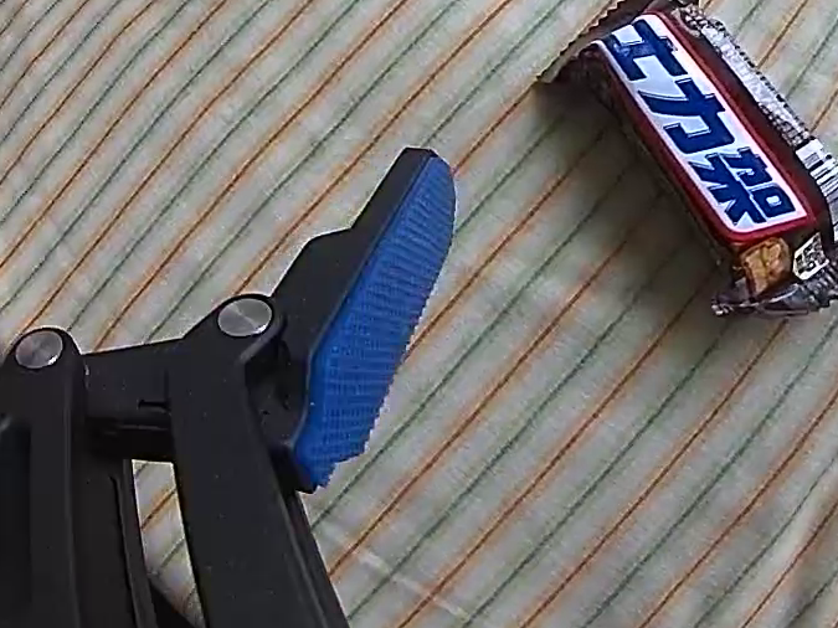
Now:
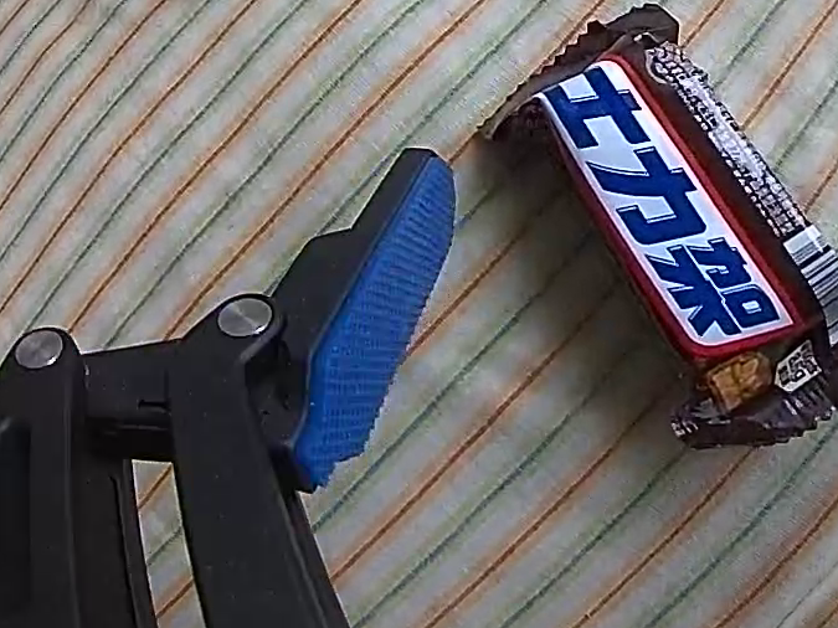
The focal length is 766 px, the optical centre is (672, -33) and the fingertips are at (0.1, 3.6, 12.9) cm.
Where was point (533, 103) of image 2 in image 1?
[589, 49]
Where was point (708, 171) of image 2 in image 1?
[733, 96]
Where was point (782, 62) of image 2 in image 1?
[782, 22]
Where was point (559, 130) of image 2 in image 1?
[614, 67]
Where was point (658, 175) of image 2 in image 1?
[695, 100]
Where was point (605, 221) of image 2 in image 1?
[653, 138]
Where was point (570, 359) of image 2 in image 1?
[622, 263]
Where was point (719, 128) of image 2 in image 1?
[739, 65]
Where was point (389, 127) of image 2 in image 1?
[460, 79]
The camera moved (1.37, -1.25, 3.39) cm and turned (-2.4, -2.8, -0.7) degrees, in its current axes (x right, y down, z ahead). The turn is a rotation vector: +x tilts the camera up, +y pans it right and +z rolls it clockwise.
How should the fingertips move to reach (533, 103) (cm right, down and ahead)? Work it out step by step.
In image 1: (589, 49)
Lens distortion: small
Corrected for the turn = (589, 49) rotated by (2.4, 2.8, 0.7) degrees = (626, 16)
Shift in x = 626 - 533 = 93 px
Pixels from centre = 626 - 672 = -46 px
Depth = (focal length × move right - pixels from centre × move ahead) / shift = (766 × 1.37 - (-46) × 3.39) / 93 = (1049.42 - (-155.94)) / 93 = 1205.36 / 93 = 13.0 cm
Right of the camera = (x - centre x) × depth / focal length = (533 - 672) × 13.0 / 766 = -2.4 cm
Down from the camera = (y - centre y) × depth / focal length = (103 - (-33)) × 13.0 / 766 = 2.3 cm
Offset = (right, down, depth) - fingertips = (-2.4, 2.3, 13.0) - (0.1, 3.6, 12.9) = (-2.5, -1.3, 0.1) cm
If I closed now, would that point be between the fingertips? maybe
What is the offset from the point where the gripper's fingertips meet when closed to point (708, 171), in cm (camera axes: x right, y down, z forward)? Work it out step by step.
In image 1: (733, 96)
Lens distortion: small
Corrected for the turn = (733, 96) rotated by (2.4, 2.8, 0.7) degrees = (769, 65)
Shift in y = 65 - 171 = -106 px
Pixels from centre = 65 - (-33) = 98 px
Depth = (focal length × move down - pixels from centre × move ahead) / shift = (766 × (-1.25) - 98 × 3.39) / (-106) = (-957.5 - 332.22) / (-106) = -1289.72 / (-106) = 12.2 cm
Right of the camera ≈ 0.6 cm
Down from the camera ≈ 3.4 cm
Offset = (right, down, depth) - fingertips = (0.6, 3.4, 12.2) - (0.1, 3.6, 12.9) = (0.5, -0.2, -0.7) cm
If I closed now, would that point be between the fingertips? yes
